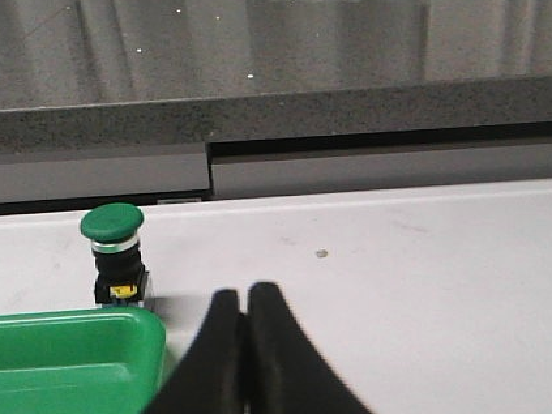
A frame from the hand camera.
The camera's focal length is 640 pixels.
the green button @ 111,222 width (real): 3.7 cm
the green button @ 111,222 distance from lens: 38.7 cm
